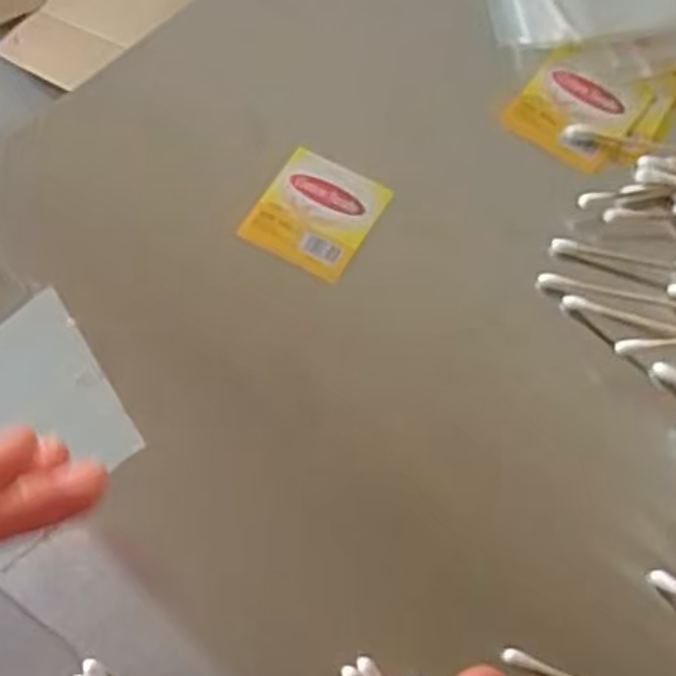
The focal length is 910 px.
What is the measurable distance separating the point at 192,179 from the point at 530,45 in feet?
0.445

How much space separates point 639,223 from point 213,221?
0.157 m

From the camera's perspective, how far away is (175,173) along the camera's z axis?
13.75 inches

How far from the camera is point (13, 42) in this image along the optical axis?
0.921 meters

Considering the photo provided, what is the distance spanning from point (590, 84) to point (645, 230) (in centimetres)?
6.1

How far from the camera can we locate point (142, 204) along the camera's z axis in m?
0.352

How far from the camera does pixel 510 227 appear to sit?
0.318 meters

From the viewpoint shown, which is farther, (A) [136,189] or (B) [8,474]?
(A) [136,189]

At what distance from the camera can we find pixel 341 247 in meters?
0.318

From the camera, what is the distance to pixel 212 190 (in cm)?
35.3

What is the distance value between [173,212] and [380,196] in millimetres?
85

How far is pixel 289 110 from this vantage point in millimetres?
348

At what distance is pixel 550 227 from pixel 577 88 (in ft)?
0.201

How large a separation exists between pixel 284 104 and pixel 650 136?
0.133 m

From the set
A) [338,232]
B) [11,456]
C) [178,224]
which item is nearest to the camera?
[11,456]

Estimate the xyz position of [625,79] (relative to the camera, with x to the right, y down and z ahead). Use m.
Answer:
(0.104, -0.094, 0.348)

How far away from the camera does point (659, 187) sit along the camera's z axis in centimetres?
32.8

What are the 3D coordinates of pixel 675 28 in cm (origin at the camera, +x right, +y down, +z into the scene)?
(12.2, -11.2, 35.1)

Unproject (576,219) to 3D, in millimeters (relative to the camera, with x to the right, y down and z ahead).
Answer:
(82, -41, 327)

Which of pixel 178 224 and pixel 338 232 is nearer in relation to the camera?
pixel 338 232

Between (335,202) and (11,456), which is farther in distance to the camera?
(335,202)

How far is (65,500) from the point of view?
216mm

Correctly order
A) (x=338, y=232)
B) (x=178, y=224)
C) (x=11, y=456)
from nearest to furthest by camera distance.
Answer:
1. (x=11, y=456)
2. (x=338, y=232)
3. (x=178, y=224)
